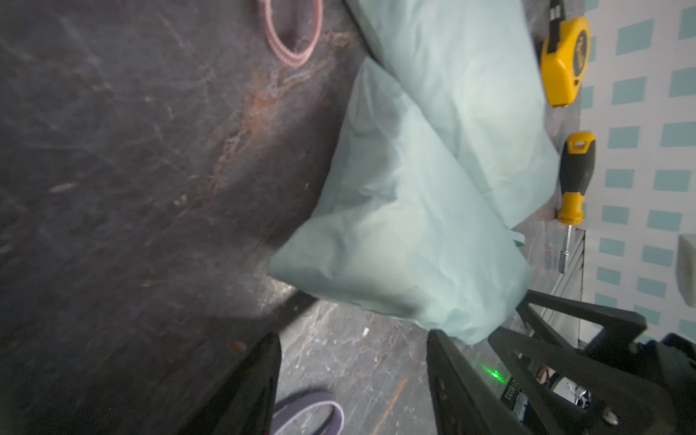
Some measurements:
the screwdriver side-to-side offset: right: 26.4 centimeters
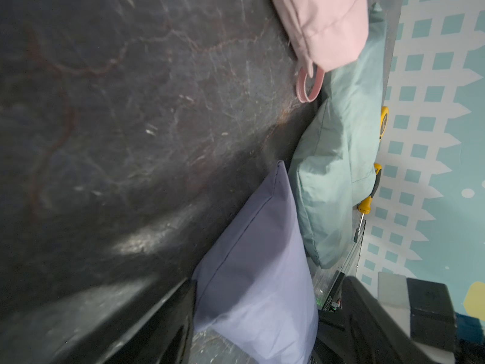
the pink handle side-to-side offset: right: 2.6 centimeters
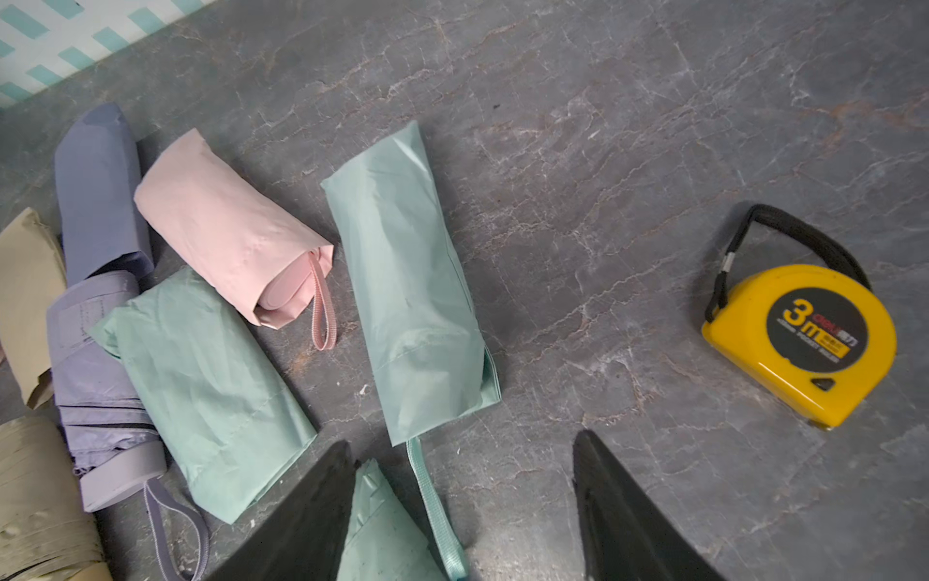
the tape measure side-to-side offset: right: 15.4 centimeters
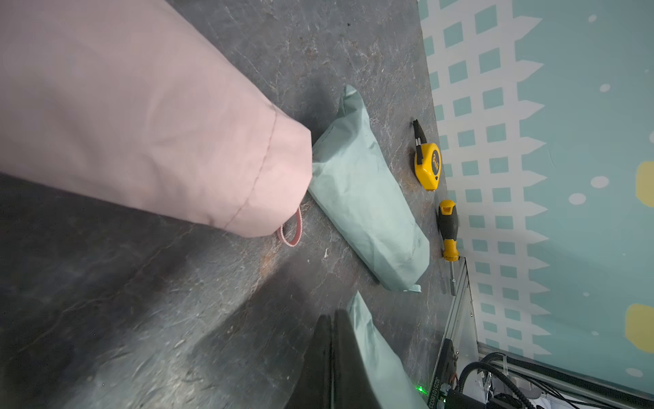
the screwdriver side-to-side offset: right: 20.5 centimeters
